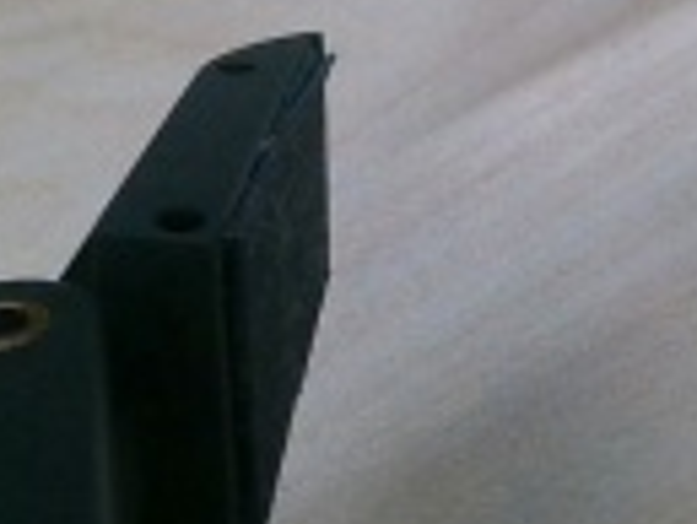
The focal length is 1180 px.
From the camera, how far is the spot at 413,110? 6.3 inches, roughly.
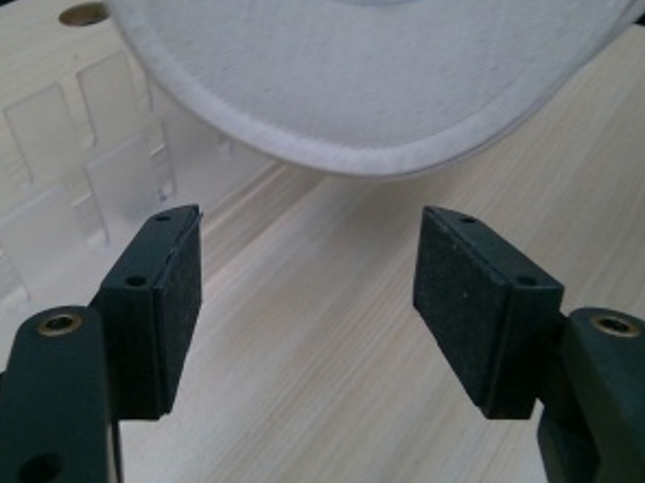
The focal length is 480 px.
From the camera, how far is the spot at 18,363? 2.3 inches, roughly.
